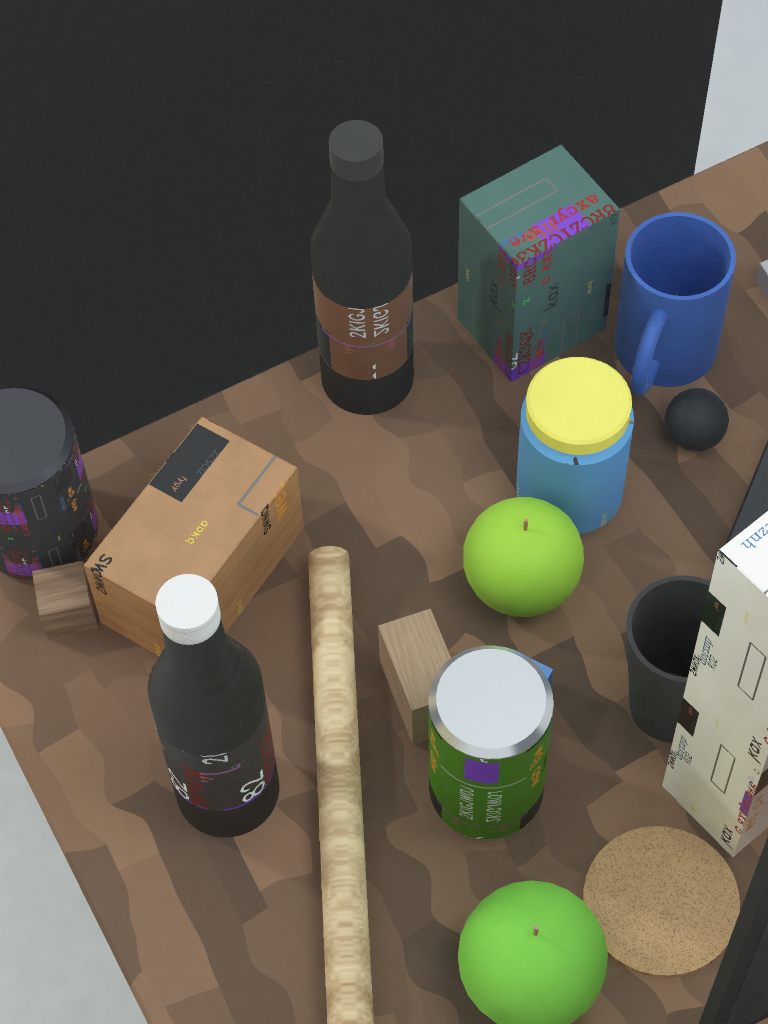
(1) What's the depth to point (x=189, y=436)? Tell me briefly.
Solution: I'd estimate 1.24 m.
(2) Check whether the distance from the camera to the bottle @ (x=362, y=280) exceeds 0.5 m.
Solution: yes
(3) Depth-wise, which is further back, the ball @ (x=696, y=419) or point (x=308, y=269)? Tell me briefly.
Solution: It would be point (x=308, y=269).
